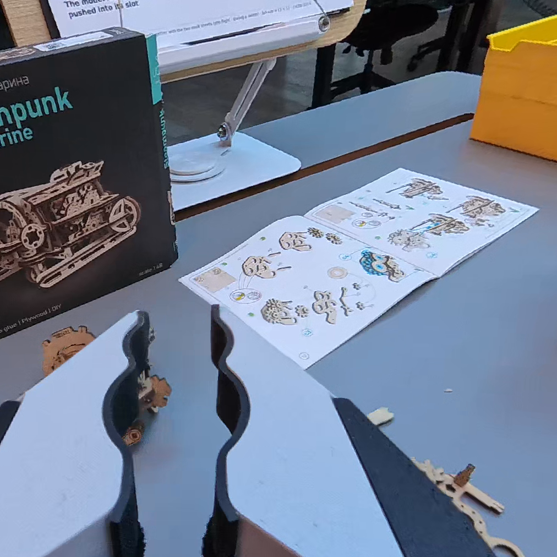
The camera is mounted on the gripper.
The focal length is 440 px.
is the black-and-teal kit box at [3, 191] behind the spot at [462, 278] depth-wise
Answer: no
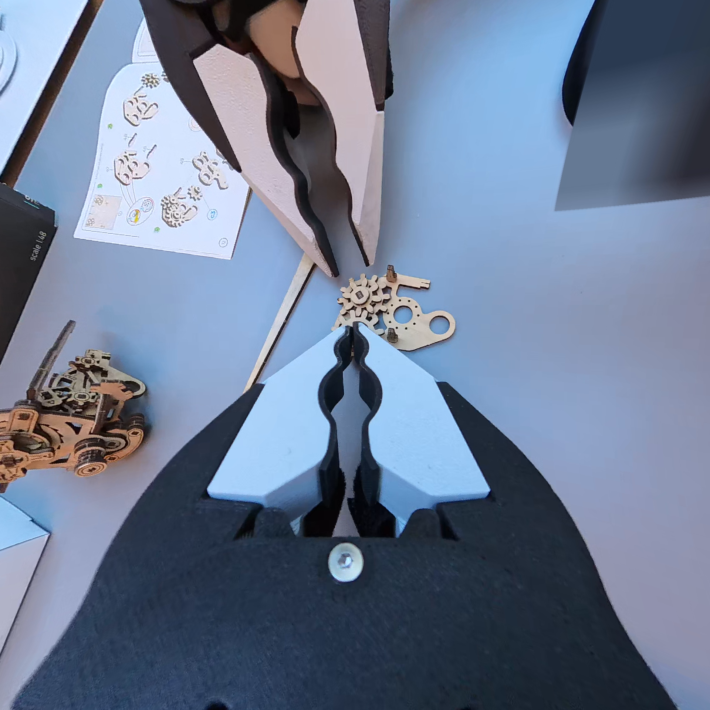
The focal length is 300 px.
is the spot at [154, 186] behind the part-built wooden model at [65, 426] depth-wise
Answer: yes
